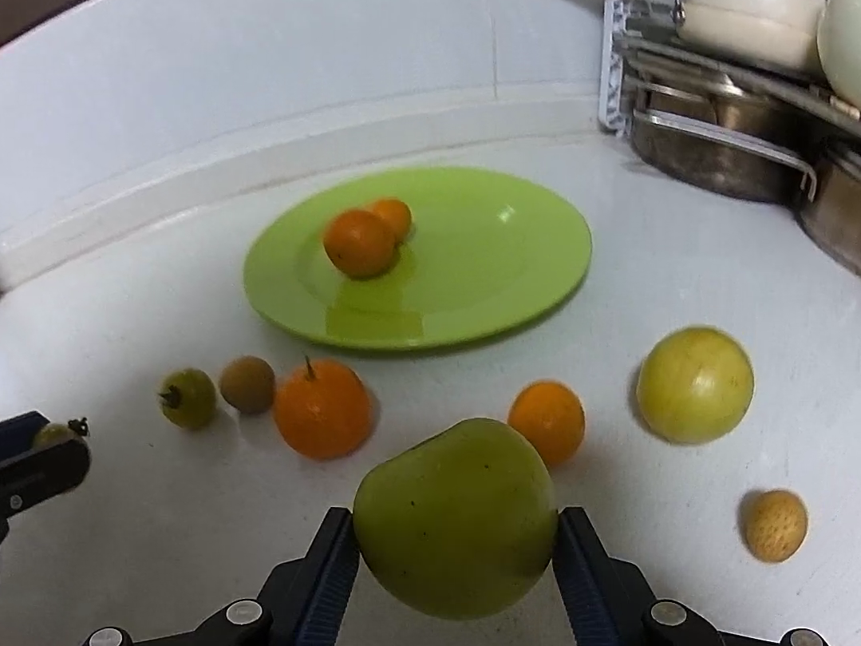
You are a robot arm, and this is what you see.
Does moving the large orange at (321,410) a short way to the right in the image take it farther from the green apple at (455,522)? no
If a grayscale depth render shows close things white and distant things black, which would be blacker, the small tan fruit at (778,515) or the green apple? the small tan fruit
If this photo were mirrored horizontally, would the large orange at (321,410) appear to the right or left of the green apple? right
The small tan fruit at (778,515) should sit in the middle of the final image. Adding canvas is not allowed, only trimming: which side, right or left? left
